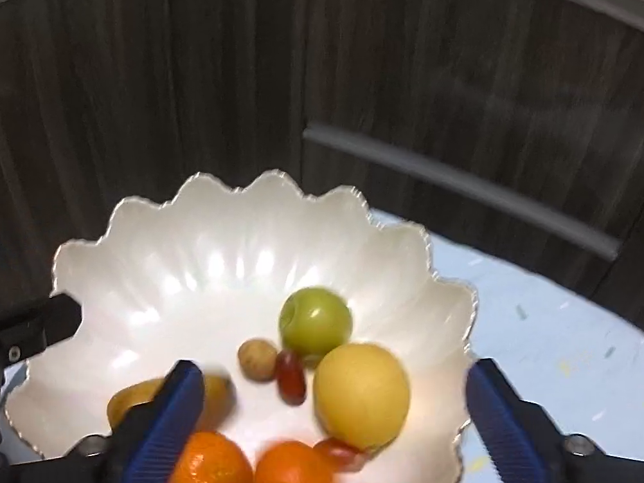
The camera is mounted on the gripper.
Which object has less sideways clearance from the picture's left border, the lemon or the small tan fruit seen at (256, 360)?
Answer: The small tan fruit.
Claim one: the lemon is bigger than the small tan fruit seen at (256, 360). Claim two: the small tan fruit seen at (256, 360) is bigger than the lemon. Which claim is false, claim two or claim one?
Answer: Claim two.
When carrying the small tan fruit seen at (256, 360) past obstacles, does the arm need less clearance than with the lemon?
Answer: Yes.
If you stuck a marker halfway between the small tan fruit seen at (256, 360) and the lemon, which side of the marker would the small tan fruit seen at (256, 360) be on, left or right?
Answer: Left.
